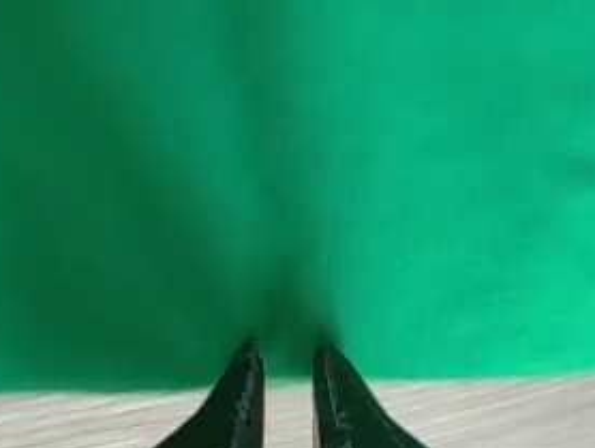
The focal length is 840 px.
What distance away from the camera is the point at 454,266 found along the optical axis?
0.527 feet

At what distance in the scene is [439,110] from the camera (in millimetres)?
138

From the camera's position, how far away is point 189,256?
0.444ft

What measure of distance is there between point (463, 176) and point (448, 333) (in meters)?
0.039

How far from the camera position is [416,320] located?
6.52 inches

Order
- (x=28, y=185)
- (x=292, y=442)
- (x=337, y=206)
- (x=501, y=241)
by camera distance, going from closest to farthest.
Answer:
(x=28, y=185), (x=337, y=206), (x=501, y=241), (x=292, y=442)

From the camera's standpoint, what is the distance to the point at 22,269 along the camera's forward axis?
12.4 cm

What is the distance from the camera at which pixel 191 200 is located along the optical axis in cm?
12.9

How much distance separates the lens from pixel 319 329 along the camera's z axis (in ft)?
0.517

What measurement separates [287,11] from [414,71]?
0.025 meters

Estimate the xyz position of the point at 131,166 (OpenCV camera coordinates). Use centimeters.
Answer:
(-2.4, -0.8, 12.1)

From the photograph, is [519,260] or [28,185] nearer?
[28,185]

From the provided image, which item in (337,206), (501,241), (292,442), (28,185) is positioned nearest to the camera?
(28,185)

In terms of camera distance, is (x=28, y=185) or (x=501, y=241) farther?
(x=501, y=241)

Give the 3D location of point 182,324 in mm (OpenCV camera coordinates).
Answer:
(-20, 17, 144)

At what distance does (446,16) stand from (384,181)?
2.9 centimetres

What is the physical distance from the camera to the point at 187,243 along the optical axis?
133mm

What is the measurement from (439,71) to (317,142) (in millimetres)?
22

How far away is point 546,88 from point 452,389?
3.21 inches

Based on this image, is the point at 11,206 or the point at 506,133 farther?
the point at 506,133

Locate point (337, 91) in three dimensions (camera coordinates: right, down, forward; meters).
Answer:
(0.006, -0.020, 0.128)

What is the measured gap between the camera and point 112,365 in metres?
0.144

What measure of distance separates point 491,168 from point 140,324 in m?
0.067
